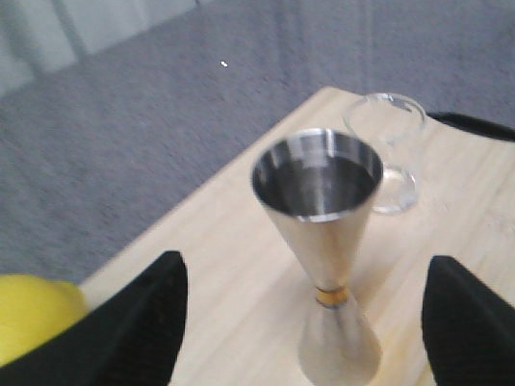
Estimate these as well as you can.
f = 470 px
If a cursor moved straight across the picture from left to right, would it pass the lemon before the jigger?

Yes.

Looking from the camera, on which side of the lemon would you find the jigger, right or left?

Right.

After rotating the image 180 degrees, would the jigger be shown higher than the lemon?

No.

